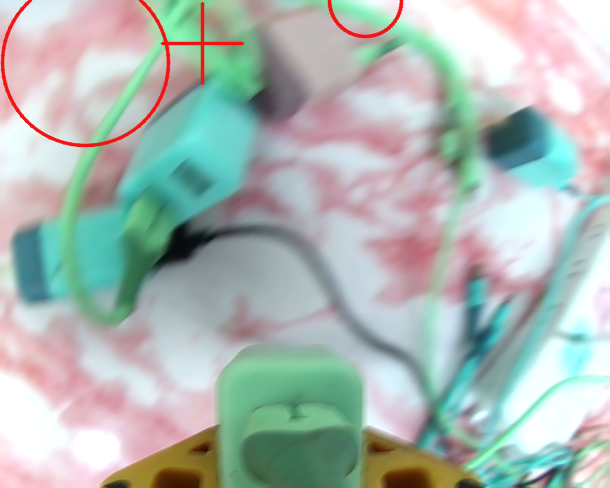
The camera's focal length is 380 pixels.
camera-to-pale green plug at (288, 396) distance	5.9cm.
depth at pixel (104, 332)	13.7cm.
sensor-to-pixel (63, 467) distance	12.2cm.
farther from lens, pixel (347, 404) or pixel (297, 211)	Pixel (297, 211).
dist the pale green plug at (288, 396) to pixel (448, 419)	14.8cm.
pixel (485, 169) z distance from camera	19.4cm.
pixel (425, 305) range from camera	17.4cm.
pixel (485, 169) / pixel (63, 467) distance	26.8cm.
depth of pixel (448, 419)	16.8cm.
